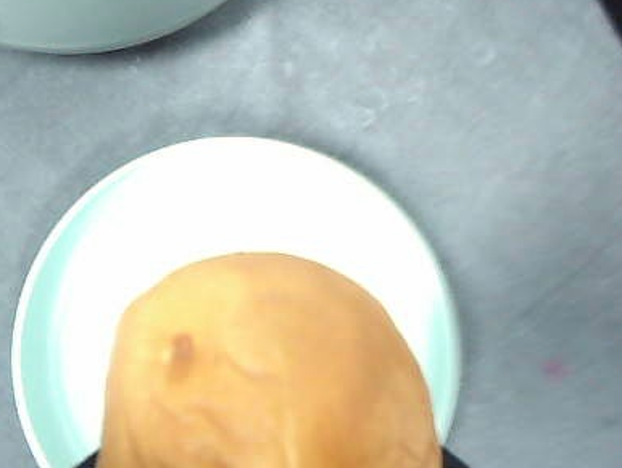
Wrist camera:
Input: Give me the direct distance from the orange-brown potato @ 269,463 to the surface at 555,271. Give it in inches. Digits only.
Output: 12.6
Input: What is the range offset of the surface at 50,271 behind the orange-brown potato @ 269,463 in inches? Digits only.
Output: 9.6
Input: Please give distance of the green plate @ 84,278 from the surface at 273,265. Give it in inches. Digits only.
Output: 9.9
